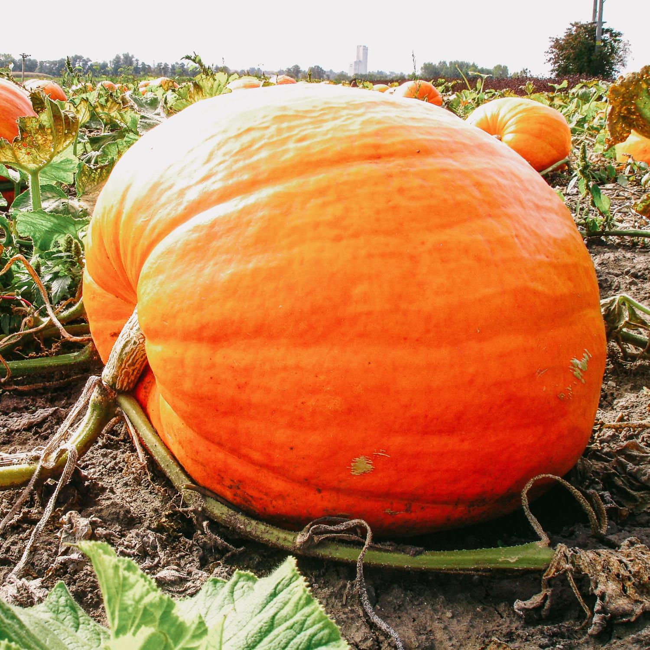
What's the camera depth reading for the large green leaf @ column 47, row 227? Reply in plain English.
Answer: In this image, the depth of the large green leaf @ column 47, row 227 is roughly 1.76 metres.
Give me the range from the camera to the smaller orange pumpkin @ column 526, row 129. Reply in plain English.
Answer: Relative to the camera, the smaller orange pumpkin @ column 526, row 129 sits at a depth of 3.24 metres.
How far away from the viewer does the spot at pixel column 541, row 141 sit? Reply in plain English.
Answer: The camera is separated from the spot at pixel column 541, row 141 by 3.22 metres.
